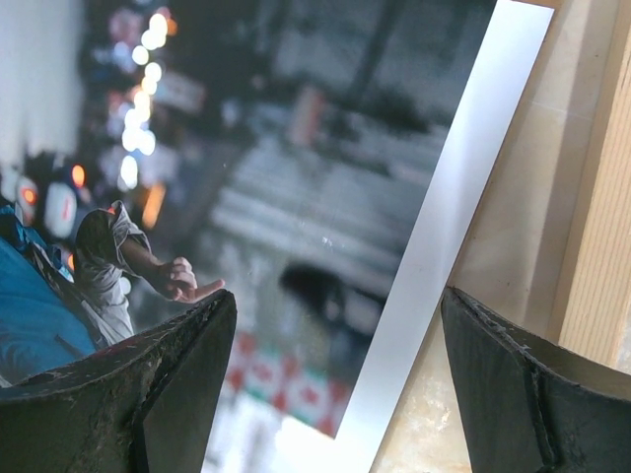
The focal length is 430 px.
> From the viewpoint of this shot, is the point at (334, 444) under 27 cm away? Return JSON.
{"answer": true}
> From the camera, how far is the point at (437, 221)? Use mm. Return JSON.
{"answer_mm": 149}
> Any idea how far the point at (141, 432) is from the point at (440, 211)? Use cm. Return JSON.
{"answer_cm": 11.1}
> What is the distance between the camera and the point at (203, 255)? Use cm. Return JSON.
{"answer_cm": 18.8}
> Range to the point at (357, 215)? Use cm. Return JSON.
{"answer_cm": 16.0}
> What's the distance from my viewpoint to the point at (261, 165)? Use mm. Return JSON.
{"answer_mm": 172}
